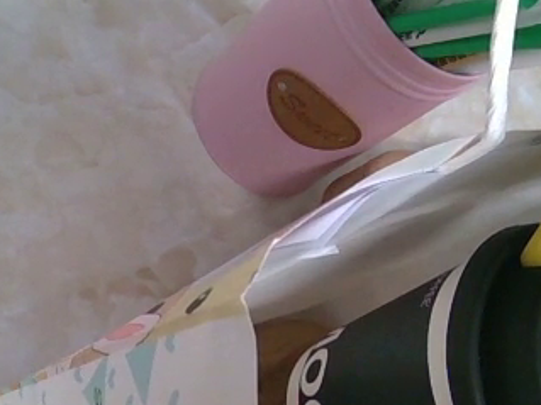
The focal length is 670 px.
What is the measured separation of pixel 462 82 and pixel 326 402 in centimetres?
16.5

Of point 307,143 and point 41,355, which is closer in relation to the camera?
point 41,355

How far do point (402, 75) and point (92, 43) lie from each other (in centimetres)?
19.3

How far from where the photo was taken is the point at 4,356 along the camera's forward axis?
31.4cm

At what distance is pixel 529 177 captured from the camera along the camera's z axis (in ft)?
0.645

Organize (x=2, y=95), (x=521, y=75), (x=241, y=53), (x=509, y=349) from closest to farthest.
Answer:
1. (x=509, y=349)
2. (x=2, y=95)
3. (x=241, y=53)
4. (x=521, y=75)

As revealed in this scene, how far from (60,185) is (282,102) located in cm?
12.8

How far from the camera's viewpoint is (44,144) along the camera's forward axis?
36.7 cm

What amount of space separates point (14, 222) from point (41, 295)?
0.041m

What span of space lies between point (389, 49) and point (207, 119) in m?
0.141

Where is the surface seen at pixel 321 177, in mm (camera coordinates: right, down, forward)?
(31, -15, 425)

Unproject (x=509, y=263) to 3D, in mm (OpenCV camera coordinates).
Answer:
(67, 17, 191)

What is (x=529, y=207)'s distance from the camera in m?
0.210

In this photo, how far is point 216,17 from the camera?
46.8 cm

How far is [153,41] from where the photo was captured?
433mm

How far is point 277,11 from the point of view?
0.360 m

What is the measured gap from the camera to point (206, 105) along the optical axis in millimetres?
418

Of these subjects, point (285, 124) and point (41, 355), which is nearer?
point (41, 355)

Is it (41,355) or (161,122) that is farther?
(161,122)

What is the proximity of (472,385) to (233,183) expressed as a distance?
0.268m

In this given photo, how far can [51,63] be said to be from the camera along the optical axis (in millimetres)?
388

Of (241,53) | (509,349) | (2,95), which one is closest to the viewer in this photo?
(509,349)

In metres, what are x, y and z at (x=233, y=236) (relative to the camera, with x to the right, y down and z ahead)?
(-0.023, 0.021, 0.414)
